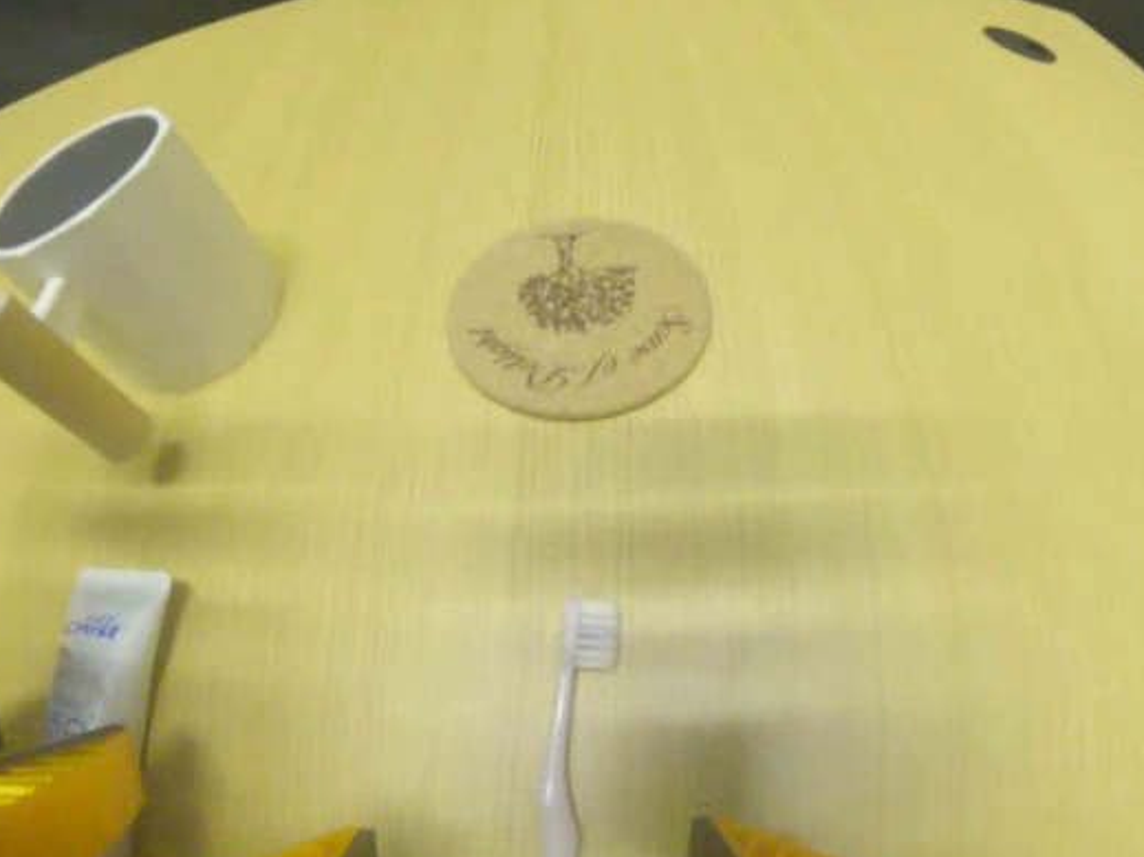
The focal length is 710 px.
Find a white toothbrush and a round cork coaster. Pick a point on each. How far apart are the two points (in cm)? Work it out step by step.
White toothbrush: pixel (591, 613), depth: about 20.9 cm
Round cork coaster: pixel (583, 311), depth: about 24.8 cm
Difference across the image: about 11.8 cm
Depth difference = 24.8 - 20.9 = 3.9 cm
Distance = sqrt(difference across the image^2 + depth difference^2) = sqrt(11.8^2 + 3.9^2) = 12.4 cm
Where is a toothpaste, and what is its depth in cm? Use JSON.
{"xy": [102, 679], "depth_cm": 20.4}
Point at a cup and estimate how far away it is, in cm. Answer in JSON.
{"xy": [122, 245], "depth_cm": 18.7}
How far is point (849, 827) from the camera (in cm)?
17.8
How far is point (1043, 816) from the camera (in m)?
0.165
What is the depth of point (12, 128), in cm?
43.8
